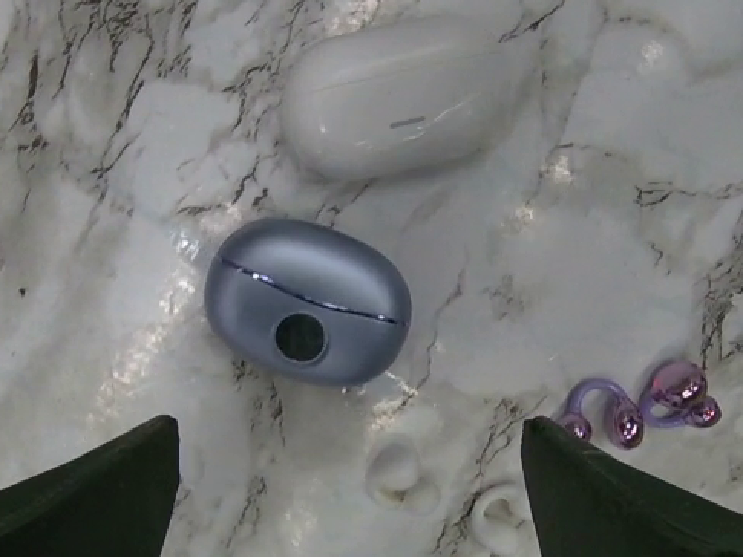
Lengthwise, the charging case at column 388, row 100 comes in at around 6.8 centimetres.
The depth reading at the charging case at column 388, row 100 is 16.7 centimetres.
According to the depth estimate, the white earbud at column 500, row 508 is 22.9 centimetres from the camera.
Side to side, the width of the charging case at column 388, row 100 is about 3.9 centimetres.
